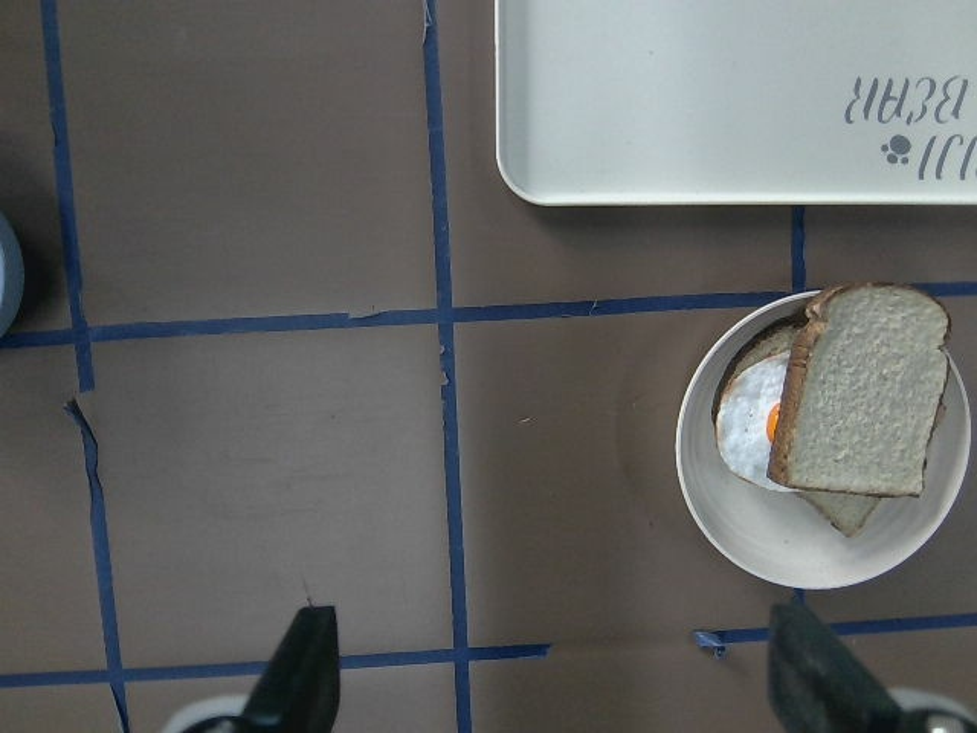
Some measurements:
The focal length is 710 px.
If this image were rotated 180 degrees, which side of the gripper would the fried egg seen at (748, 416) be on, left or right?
left
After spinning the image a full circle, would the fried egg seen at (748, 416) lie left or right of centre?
right
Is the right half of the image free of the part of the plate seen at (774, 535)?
no
